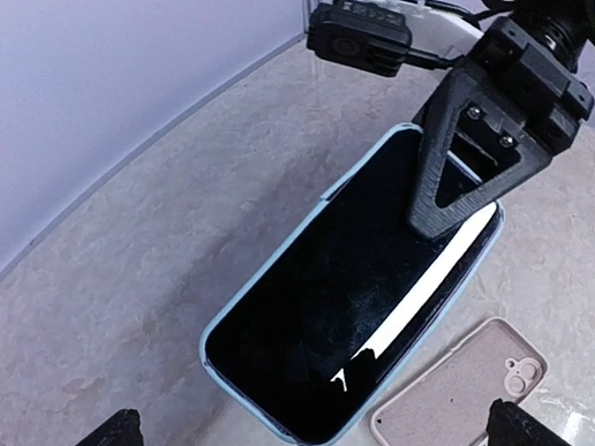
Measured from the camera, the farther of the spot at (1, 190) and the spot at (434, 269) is the spot at (1, 190).
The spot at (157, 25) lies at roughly 20.0 in from the camera.
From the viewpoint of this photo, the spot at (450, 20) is 7.2 in away.
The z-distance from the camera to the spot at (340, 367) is 6.5 in.
